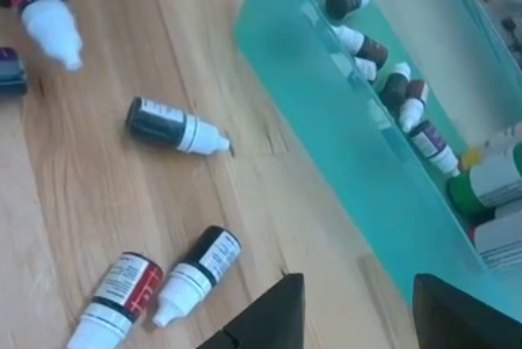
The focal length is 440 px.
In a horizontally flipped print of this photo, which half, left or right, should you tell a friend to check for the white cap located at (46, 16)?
Right.
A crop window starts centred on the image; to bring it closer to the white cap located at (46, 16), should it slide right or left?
Left.
